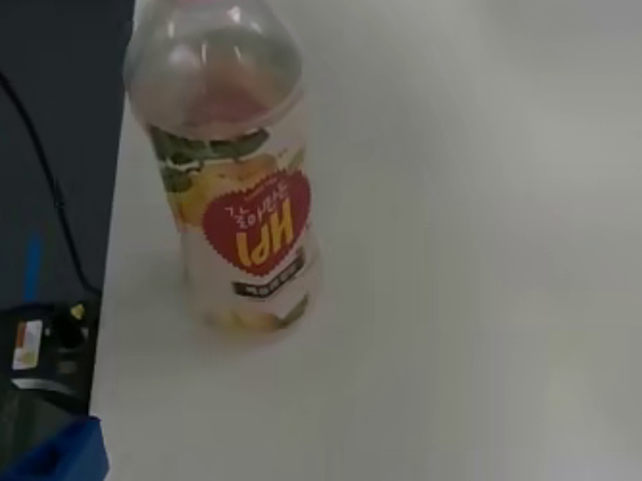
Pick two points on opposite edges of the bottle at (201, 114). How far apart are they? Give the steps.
Actual span ≈ 5.9 cm
Edges: (140, 119), (301, 106)
Apparent span = √((301 − 140)² + (119 − 106)²) = 162 px
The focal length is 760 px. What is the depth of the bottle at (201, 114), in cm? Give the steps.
Distance = focal length × actual span / apparent span = 760 × 5.9 / 162 = 27.7 cm
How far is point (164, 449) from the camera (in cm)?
33.4
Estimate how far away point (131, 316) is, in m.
0.379
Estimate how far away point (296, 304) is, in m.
0.365
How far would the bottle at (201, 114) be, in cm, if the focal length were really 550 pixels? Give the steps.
Distance = focal length × actual span / apparent span = 550 × 5.9 / 162 = 20.0 cm
